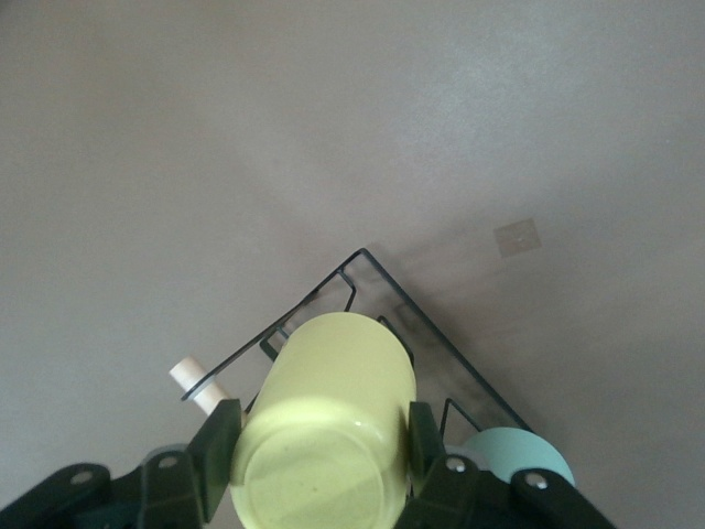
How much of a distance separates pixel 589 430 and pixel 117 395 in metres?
0.449

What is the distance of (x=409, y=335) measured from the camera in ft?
1.171

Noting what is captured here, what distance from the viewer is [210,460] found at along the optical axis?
12.3 cm

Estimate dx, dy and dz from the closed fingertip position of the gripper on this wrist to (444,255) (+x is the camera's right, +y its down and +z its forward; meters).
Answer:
(0.081, -0.069, 0.175)

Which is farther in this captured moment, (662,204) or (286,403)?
(662,204)

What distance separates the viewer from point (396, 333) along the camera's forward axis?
0.358 metres

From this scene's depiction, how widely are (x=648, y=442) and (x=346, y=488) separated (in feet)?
1.031

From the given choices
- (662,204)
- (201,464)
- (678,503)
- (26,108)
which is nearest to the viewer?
(201,464)

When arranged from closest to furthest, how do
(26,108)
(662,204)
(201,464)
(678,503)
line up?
1. (201,464)
2. (662,204)
3. (678,503)
4. (26,108)

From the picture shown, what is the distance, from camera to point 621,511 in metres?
0.345

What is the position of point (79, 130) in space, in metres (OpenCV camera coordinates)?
(-0.255, -0.126, 0.391)

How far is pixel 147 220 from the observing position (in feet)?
1.292

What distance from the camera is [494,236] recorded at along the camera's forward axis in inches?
12.88

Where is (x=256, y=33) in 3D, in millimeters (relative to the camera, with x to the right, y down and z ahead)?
(-79, -186, 339)

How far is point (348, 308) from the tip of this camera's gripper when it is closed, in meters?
0.199

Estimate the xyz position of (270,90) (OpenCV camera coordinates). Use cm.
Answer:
(-6.9, -14.2, 34.5)

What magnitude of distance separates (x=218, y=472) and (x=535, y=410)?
292 mm

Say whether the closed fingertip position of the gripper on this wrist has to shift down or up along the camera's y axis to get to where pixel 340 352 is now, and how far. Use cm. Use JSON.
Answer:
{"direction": "up", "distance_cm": 2.7}

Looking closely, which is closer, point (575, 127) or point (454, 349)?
point (575, 127)

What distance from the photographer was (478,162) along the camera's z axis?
319mm

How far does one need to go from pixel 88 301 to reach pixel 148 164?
0.158 meters

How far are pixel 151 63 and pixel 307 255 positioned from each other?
0.698 ft

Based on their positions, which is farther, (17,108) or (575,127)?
(17,108)

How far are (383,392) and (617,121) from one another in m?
0.267

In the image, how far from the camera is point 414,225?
1.113 ft

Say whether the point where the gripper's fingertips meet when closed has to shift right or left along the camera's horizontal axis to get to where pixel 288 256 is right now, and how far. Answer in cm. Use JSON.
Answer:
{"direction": "left", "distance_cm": 4.7}

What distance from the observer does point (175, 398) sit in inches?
16.73
